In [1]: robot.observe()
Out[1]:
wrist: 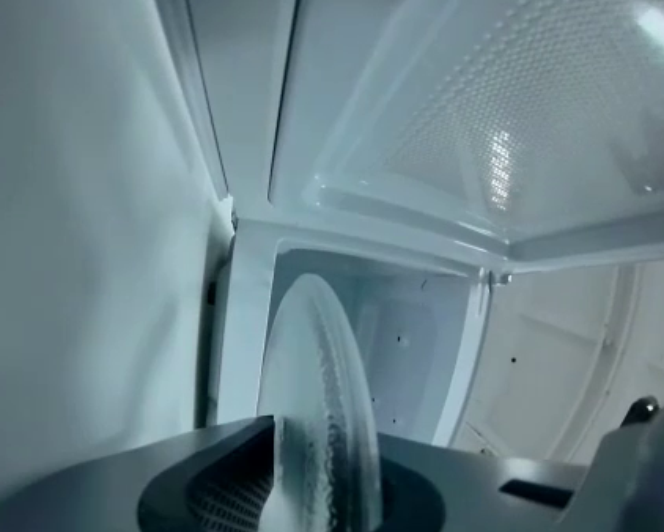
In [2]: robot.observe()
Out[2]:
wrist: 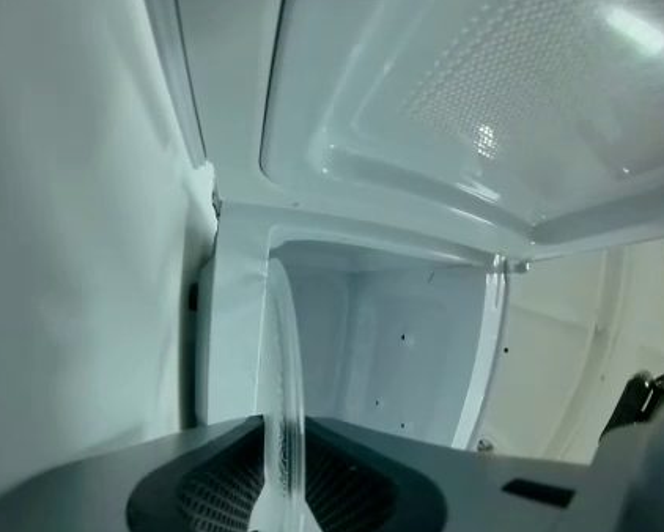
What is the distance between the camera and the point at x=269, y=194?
About 4.0 inches.

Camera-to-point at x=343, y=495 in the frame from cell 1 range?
About 2.2 inches.

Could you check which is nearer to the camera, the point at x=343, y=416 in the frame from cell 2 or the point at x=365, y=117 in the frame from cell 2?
The point at x=365, y=117 in the frame from cell 2.

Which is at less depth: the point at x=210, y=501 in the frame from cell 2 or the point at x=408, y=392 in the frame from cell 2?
The point at x=210, y=501 in the frame from cell 2.

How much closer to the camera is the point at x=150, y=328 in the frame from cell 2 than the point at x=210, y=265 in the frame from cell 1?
3.1 inches.

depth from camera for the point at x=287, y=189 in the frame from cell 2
About 3.8 inches.

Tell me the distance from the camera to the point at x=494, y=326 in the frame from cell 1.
About 8.0 inches.

